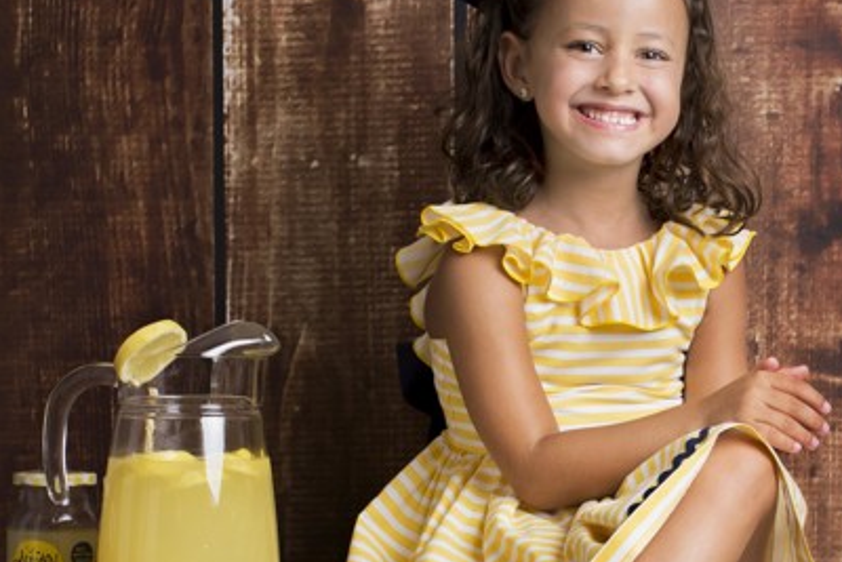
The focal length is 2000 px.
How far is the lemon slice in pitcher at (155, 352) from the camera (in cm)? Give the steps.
Opposite edges: (117, 381), (179, 324)
Actual size: about 6.8 cm
Size in the image = sqrt((179 - 117)^2 + (381 - 324)^2) = 84 px
Depth = focal length * actual size / size in the image = 2000 * 6.8 / 84 = 161.9 cm
